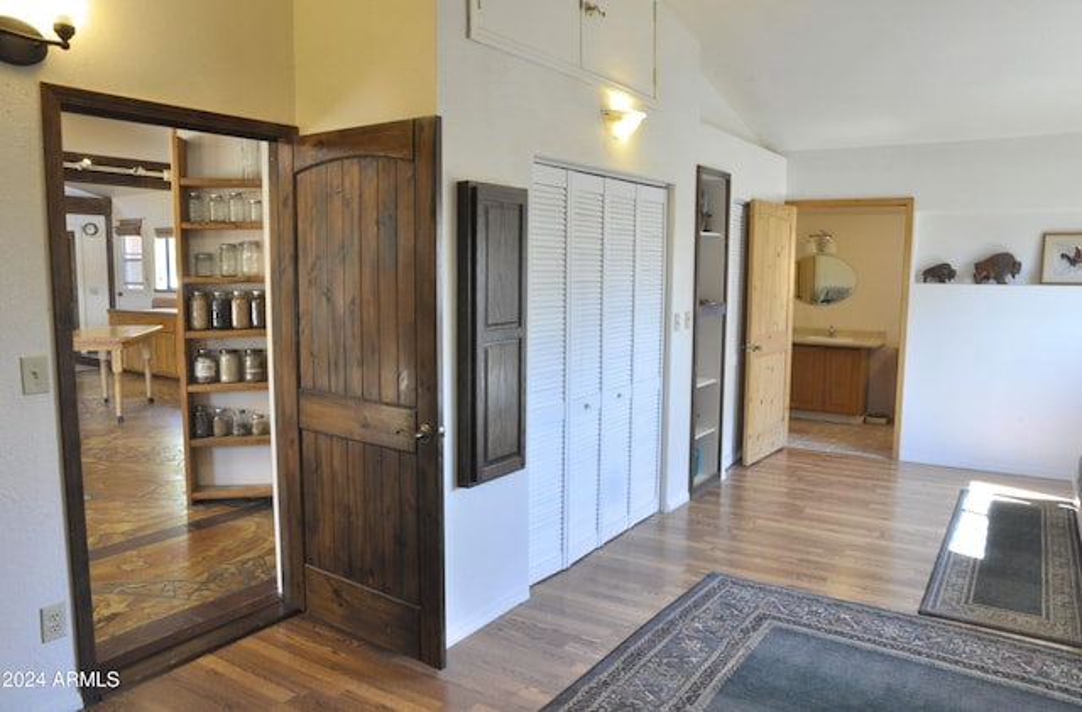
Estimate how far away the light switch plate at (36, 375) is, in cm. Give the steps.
Opposite edges: (34, 355), (34, 395)
Real span ≈ 13.0 cm
Span in the image = 395 − 355 = 40 px
Focal length ≈ 760 px
Depth = focal length × real span ÷ span in the image = 760 × 13.0 ÷ 40 = 247.0 cm
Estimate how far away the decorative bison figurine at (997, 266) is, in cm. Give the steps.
Opposite edges: (973, 268), (1021, 268)
Real span ≈ 36.7 cm
Span in the image = 1021 − 973 = 48 px
Depth = focal length × real span ÷ span in the image = 760 × 36.7 ÷ 48 = 581.1 cm
